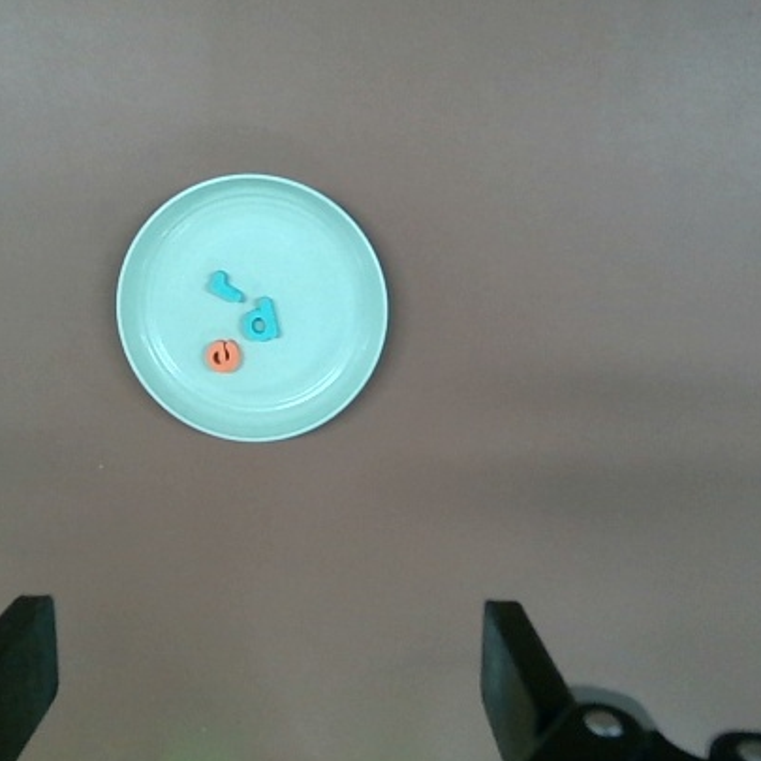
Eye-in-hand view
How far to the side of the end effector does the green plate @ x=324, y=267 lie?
1.4 cm right, approximately.
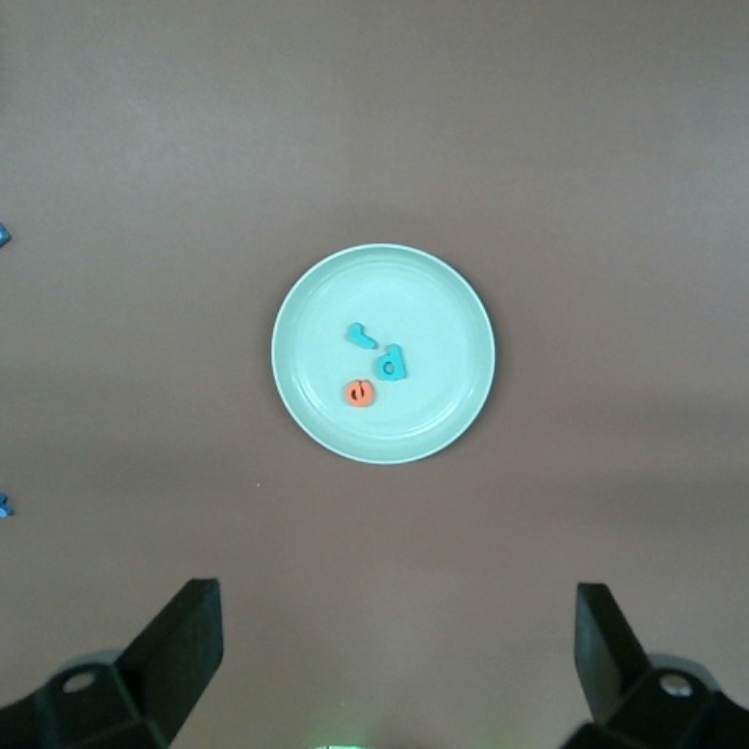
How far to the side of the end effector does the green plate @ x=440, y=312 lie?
1.2 cm right, approximately.
